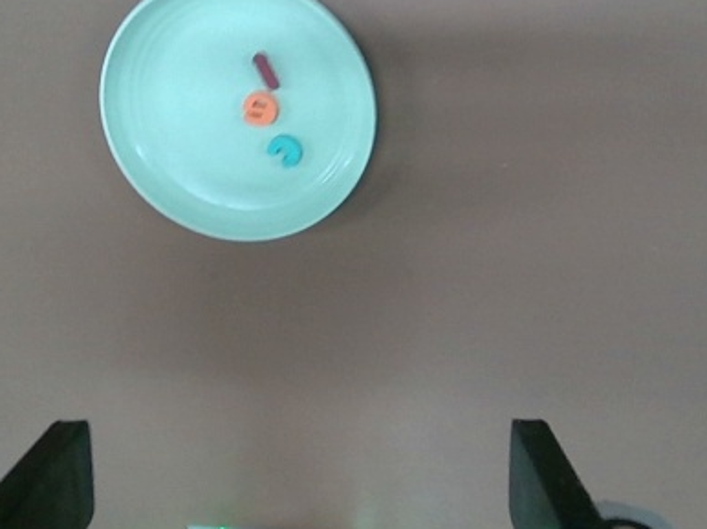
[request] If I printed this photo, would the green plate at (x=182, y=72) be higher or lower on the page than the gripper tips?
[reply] higher
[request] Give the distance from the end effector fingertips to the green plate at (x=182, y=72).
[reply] 38.8 cm
